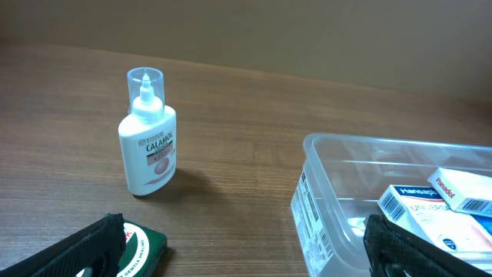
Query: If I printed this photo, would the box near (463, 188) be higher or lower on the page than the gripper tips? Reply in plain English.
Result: In the photo, the box near (463, 188) appears higher than the gripper tips.
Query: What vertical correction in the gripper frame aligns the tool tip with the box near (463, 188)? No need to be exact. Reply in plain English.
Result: The up/down offset of the box near (463, 188) from the tool axis, in the tool frame, is 10 centimetres down.
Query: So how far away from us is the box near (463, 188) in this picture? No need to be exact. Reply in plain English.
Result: The camera is 27 centimetres from the box near (463, 188).
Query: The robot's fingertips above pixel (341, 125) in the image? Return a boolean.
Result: False.
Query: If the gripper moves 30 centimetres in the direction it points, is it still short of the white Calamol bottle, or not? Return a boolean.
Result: false
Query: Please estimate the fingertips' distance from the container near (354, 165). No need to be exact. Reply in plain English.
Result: The container near (354, 165) is 23 centimetres away.
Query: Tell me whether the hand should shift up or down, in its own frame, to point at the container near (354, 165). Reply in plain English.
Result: To aim directly at the container near (354, 165), the end effector must shift, in its own frame, down.
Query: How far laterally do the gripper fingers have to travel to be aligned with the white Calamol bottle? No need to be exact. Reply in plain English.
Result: That's 9 centimetres to the left.
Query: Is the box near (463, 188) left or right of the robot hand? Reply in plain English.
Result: Right, judging by the image.
